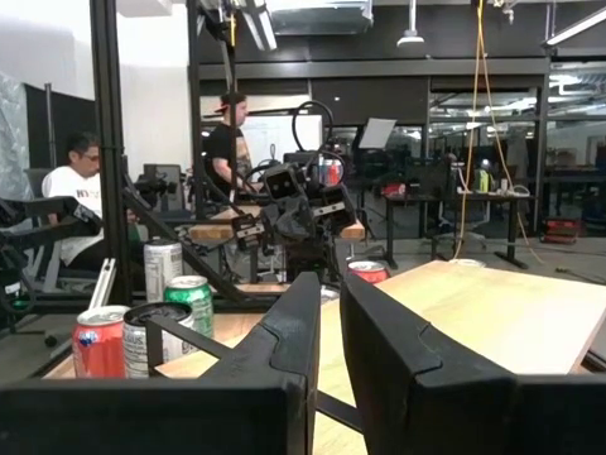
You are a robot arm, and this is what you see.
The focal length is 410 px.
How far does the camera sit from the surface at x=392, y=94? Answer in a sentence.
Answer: Relative to the camera, the surface at x=392, y=94 sits at a depth of 4166 millimetres.
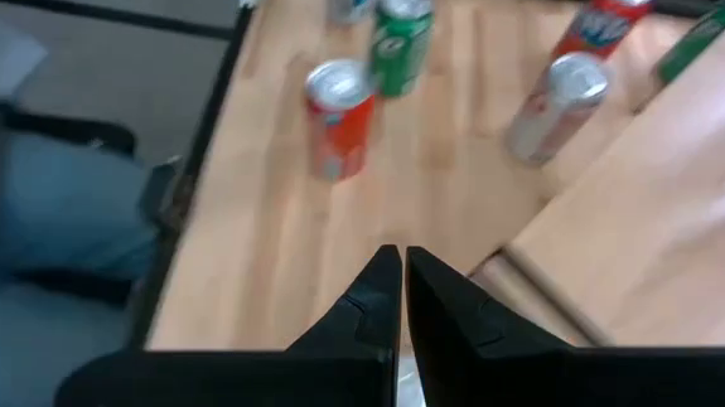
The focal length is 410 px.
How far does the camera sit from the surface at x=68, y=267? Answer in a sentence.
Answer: Relative to the camera, the surface at x=68, y=267 sits at a depth of 644 millimetres.
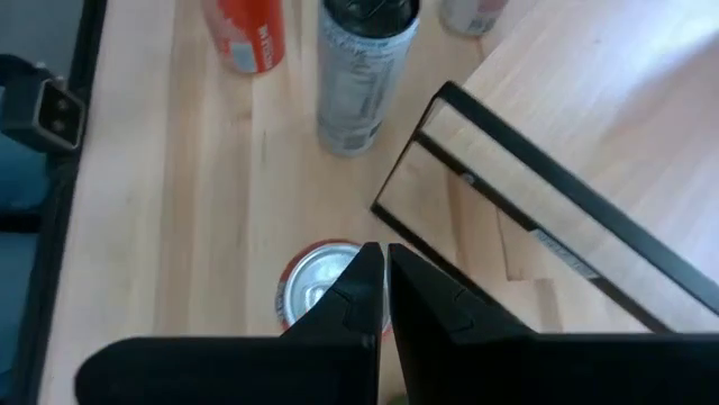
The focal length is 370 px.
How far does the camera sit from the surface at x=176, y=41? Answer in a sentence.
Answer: Relative to the camera, the surface at x=176, y=41 sits at a depth of 349 millimetres.
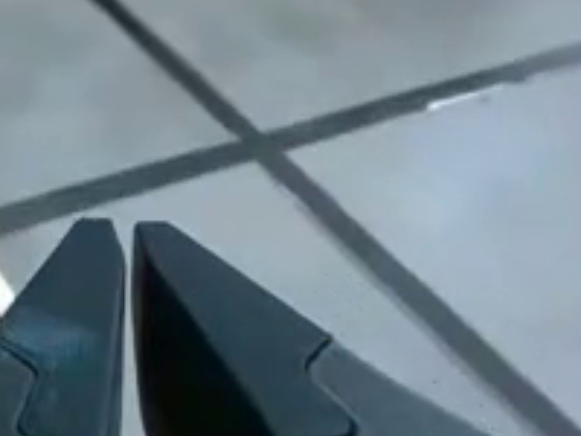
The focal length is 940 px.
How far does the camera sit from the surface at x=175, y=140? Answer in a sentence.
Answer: Relative to the camera, the surface at x=175, y=140 sits at a depth of 2024 millimetres.
